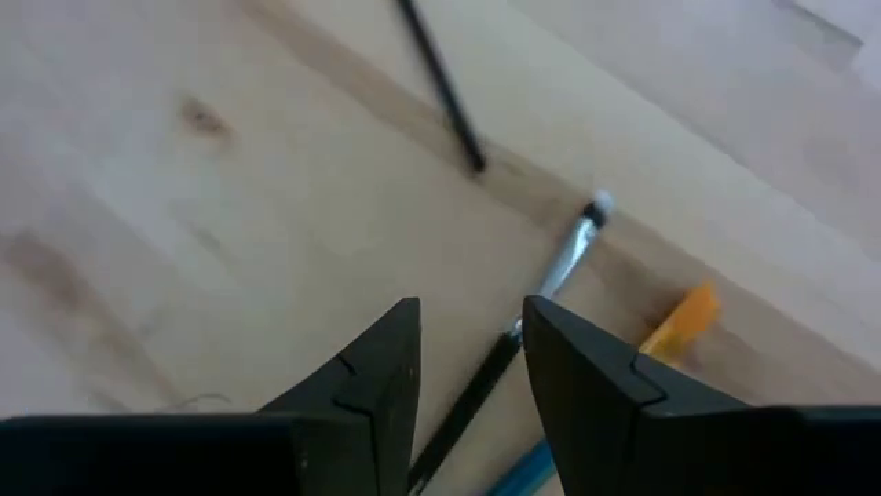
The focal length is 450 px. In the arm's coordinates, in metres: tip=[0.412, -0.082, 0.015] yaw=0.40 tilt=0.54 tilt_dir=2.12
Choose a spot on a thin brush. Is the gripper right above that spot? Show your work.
Thin brush: pixel (499, 360)
Going straight down, the gripper lands at: (482, 324)
Offset right in the image ~ 0.004 m
Offset up in the image ~ -0.010 m
Image right, in the arm's axes = (cos(yaw), sin(yaw)) = (cos(0.40), sin(0.40)) = (0.921, 0.389)
Image up, in the arm's axes = (-sin(yaw), cos(yaw)) = (-0.389, 0.921)
Move = offset right * image right + offset up * image up = 0.004 * (0.921, 0.389) + (-0.010) * (-0.389, 0.921) = (0.008, -0.008) m
Target = tip + move = (0.412, -0.082) + (0.008, -0.008) = (0.420, -0.090) m
Distance to move = sqrt(0.008**2 + (-0.008)**2) = 0.011 m
Lined up (within 0.02 m)? 0.011 < 0.02, so yes
